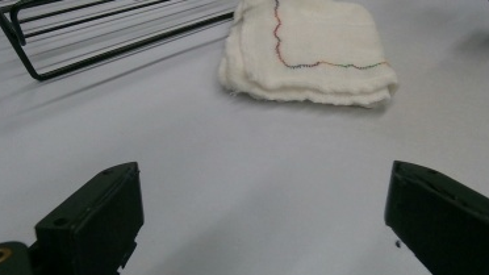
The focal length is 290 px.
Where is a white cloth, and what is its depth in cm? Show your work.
Location: (302, 55)
Opposite edges: (226, 45), (382, 56)
Apparent size = sqrt((382 - 226)^2 + (56 - 45)^2) = 156 px
True size ≈ 13.0 cm
Depth = focal length * true size / apparent size = 290 * 13.0 / 156 = 24.2 cm
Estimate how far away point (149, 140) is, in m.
0.181
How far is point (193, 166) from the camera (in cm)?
17.3
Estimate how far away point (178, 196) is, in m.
0.160
